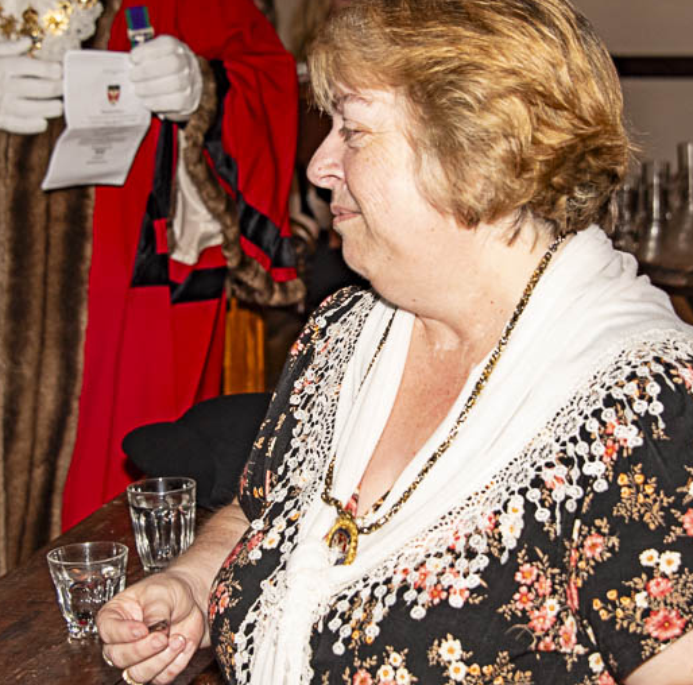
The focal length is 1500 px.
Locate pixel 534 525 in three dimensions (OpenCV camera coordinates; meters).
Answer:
(0.16, 0.16, 1.30)

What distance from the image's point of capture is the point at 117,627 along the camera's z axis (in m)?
1.51

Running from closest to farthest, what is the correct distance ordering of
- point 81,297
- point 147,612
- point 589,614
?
point 589,614 < point 147,612 < point 81,297

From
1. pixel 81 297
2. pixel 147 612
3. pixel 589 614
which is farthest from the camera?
pixel 81 297

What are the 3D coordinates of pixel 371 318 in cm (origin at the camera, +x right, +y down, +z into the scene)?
(3, -3, 165)

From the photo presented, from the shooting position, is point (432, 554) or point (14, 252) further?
point (14, 252)

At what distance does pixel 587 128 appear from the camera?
1389 millimetres

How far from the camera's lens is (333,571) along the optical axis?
142 cm

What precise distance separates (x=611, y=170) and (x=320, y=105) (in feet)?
1.00

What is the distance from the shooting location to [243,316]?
327 cm

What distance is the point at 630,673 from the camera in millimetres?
1254

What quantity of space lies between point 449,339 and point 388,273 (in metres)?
0.11

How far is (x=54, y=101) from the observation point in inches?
106

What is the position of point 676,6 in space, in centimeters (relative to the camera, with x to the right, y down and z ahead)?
(198, -202, 900)

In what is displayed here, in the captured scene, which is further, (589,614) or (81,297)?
(81,297)

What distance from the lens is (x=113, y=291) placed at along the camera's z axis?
9.09ft

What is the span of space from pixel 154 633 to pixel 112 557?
15 centimetres

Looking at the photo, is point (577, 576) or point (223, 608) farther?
point (223, 608)

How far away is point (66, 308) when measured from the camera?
109 inches

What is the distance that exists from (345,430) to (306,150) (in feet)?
9.14

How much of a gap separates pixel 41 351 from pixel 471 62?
62.0 inches

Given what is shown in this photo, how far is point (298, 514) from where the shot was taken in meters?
1.52

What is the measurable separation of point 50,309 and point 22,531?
0.42 m
